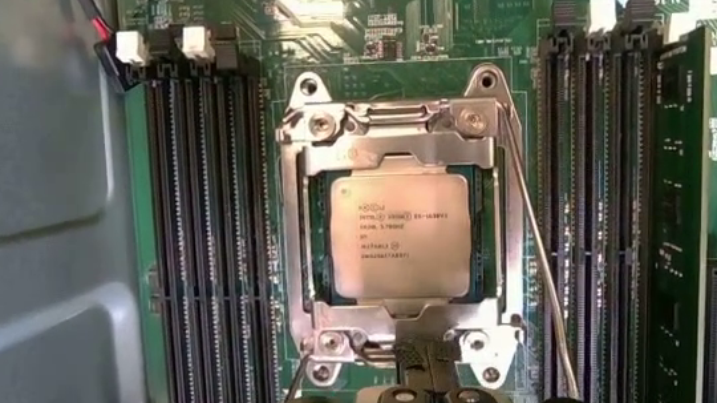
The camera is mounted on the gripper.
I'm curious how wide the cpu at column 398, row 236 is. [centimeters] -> 4.3 cm
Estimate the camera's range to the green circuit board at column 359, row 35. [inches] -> Depth: 6.5 in.
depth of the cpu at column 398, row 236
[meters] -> 0.163 m.
